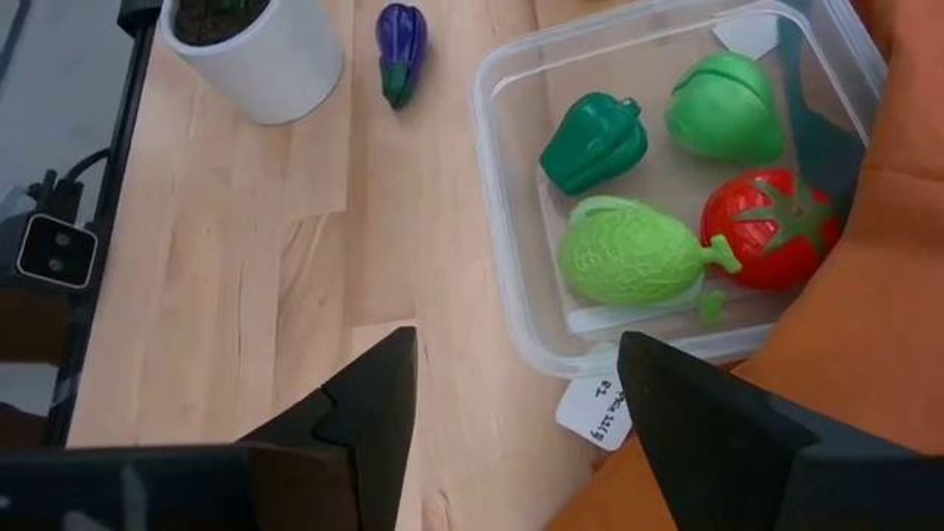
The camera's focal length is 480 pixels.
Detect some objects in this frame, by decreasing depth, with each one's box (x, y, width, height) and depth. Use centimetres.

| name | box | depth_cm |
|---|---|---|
| purple toy eggplant | [376, 3, 52, 106] | 31.7 |
| white plant pot | [159, 0, 185, 124] | 31.4 |
| clear plastic container | [472, 0, 414, 378] | 30.3 |
| green toy bell pepper | [540, 93, 108, 102] | 24.1 |
| round green toy vegetable | [665, 52, 120, 112] | 23.0 |
| round green toy vegetable | [558, 196, 182, 109] | 21.6 |
| red toy tomato | [701, 170, 140, 119] | 19.8 |
| orange cloth | [549, 0, 395, 531] | 15.3 |

